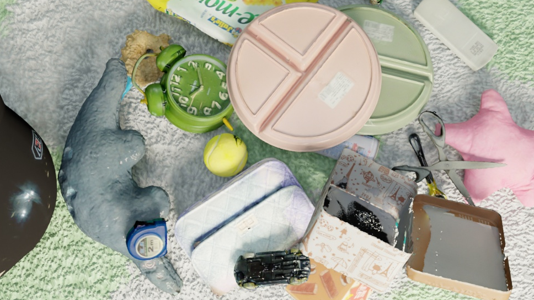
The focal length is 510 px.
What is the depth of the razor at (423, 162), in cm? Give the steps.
Opposite edges: (410, 134), (439, 197)
Actual size parallel to the image plane ~ 11.1 cm
Apparent size = sqrt((439 - 410)**2 + (197 - 134)**2) = 69 px
Depth = focal length * actual size / apparent size = 510 * 11.1 / 69 = 82.0 cm
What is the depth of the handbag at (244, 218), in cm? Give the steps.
Opposite edges: (191, 262), (301, 187)
Actual size parallel to the image plane ~ 19.5 cm
Apparent size = sqrt((301 - 191)**2 + (262 - 187)**2) = 133 px
Depth = focal length * actual size / apparent size = 510 * 19.5 / 133 = 74.8 cm
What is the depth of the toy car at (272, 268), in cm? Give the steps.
Opposite edges: (234, 272), (310, 265)
Actual size parallel to the image plane ~ 10.5 cm
Apparent size = sqrt((310 - 234)**2 + (272 - 265)**2) = 76 px
Depth = focal length * actual size / apparent size = 510 * 10.5 / 76 = 70.5 cm
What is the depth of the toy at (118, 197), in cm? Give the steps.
Opposite edges: (105, 68), (179, 290)
Actual size parallel to the image plane ~ 33.7 cm
Apparent size = sqrt((179 - 105)**2 + (290 - 68)**2) = 234 px
Depth = focal length * actual size / apparent size = 510 * 33.7 / 234 = 73.4 cm
